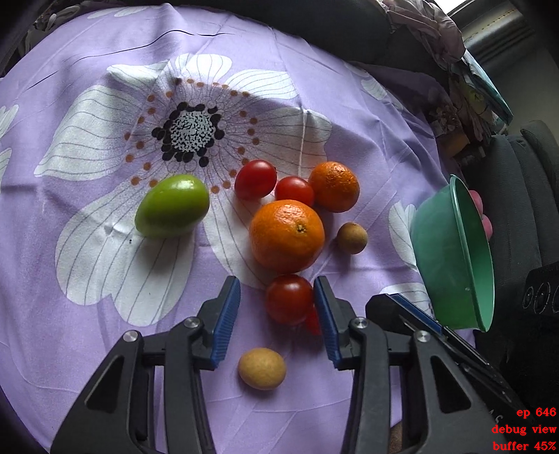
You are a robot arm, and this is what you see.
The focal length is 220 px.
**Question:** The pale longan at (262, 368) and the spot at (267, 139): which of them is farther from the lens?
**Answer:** The spot at (267, 139).

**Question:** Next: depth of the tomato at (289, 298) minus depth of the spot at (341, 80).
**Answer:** Approx. -7.0 inches.

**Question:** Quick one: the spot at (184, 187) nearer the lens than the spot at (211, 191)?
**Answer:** Yes.

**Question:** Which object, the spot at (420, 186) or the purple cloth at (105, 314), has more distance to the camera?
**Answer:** The spot at (420, 186).

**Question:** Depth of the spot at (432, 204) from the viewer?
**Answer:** Approx. 8.0 inches.

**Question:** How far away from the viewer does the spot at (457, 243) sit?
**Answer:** Approx. 5.8 inches.

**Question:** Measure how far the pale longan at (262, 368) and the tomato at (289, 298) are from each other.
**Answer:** Approx. 1.7 inches.

